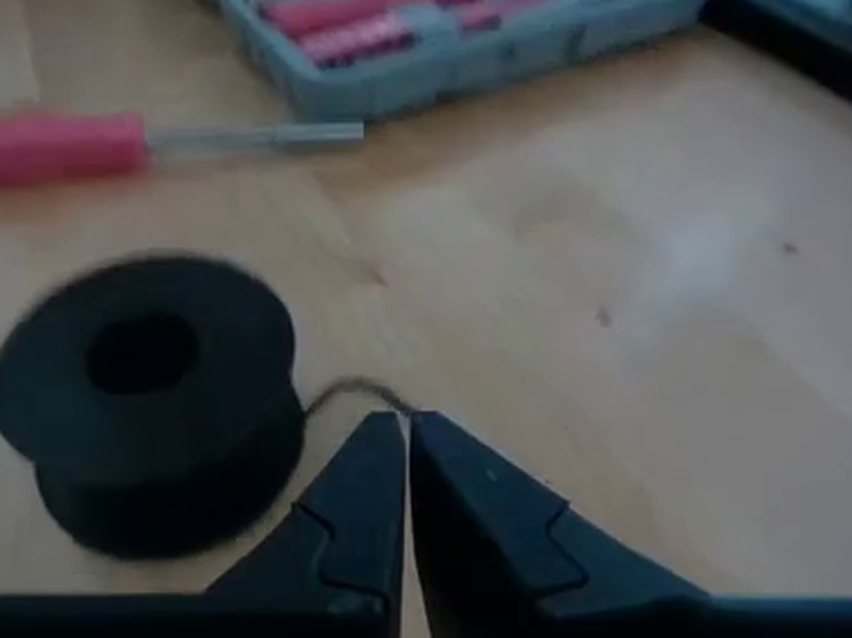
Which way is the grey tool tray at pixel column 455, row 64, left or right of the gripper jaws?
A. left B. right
B
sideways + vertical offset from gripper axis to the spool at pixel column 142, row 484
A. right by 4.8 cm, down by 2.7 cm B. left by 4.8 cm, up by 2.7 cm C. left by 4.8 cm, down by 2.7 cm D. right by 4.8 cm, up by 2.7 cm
C
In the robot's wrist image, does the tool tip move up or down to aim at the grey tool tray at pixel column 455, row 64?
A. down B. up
B
